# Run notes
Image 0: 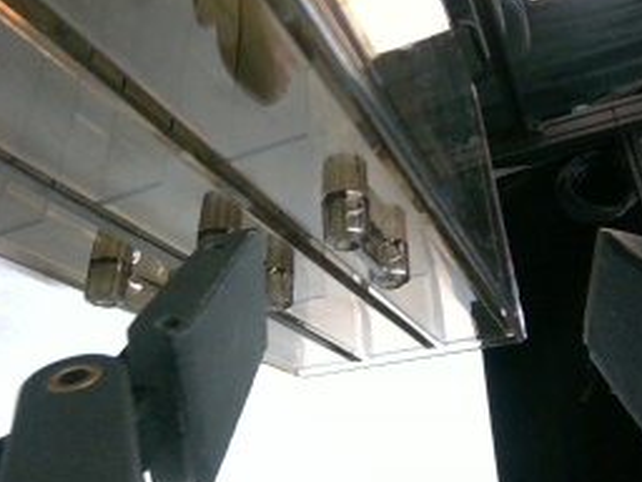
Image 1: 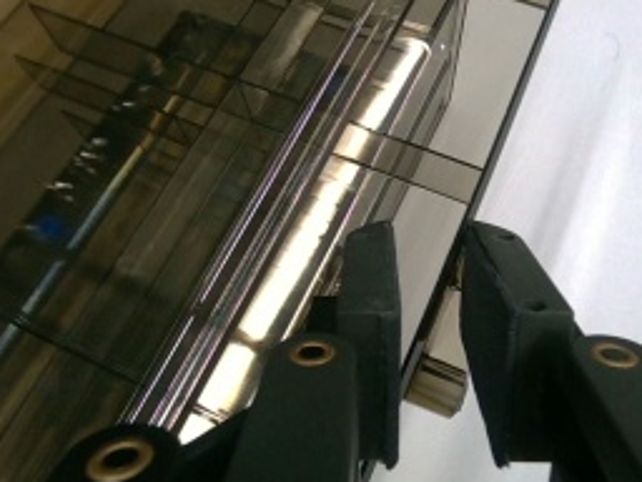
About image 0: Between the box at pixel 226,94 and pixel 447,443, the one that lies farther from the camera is pixel 447,443.
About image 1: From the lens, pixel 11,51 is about 7.5 inches away.
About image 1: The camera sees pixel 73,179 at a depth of 8.7 inches.
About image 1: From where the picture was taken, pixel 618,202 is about 8.3 inches away.
